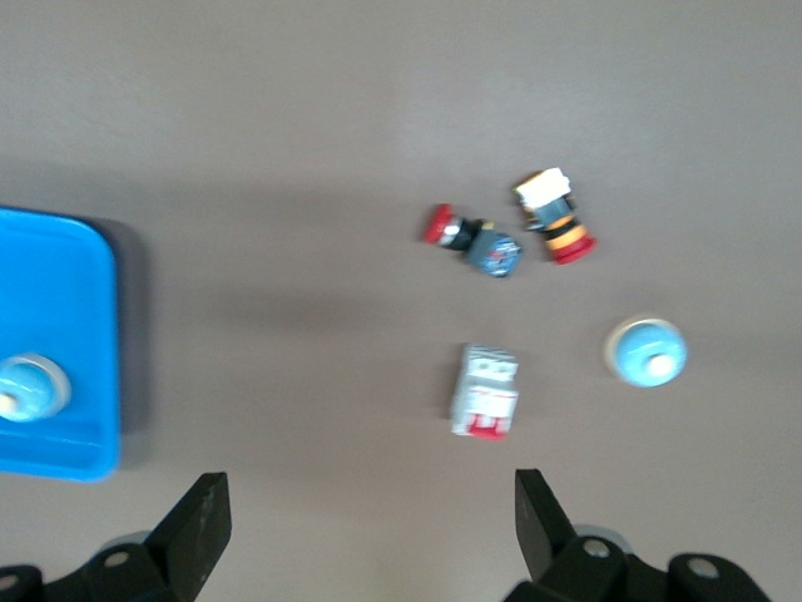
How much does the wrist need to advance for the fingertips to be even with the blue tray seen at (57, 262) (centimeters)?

About 29.6 centimetres.

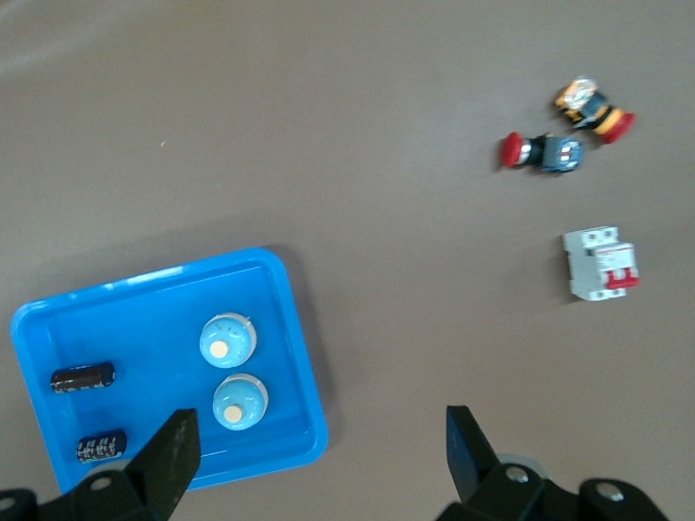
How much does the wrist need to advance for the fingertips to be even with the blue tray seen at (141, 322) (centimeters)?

About 34.2 centimetres.

